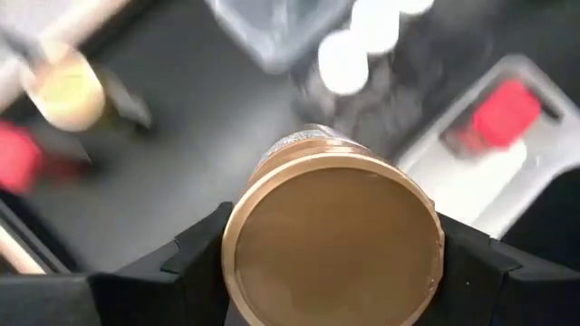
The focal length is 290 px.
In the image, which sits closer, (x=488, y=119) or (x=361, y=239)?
(x=361, y=239)

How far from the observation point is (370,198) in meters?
0.072

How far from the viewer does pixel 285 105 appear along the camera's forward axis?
0.383 metres

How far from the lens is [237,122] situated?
0.378m

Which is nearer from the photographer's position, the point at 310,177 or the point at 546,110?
the point at 310,177

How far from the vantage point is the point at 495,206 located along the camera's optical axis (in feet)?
1.174

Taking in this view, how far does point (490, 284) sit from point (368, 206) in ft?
0.099

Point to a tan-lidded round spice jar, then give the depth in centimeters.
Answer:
(333,239), 7.4 centimeters

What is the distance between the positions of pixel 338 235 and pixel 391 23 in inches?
10.41

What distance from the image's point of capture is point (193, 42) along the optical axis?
38.3 cm

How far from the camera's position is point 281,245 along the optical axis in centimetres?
7.4

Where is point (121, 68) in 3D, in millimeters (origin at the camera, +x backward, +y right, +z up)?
(-376, -221, 126)

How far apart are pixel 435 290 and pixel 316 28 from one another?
37.6 cm

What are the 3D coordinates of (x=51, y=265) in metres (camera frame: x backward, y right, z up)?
(-0.345, -0.288, -0.120)

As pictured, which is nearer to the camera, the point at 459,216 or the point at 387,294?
the point at 387,294

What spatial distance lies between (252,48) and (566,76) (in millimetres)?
434

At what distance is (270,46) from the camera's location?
1.253 feet

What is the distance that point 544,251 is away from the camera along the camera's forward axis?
0.382 meters
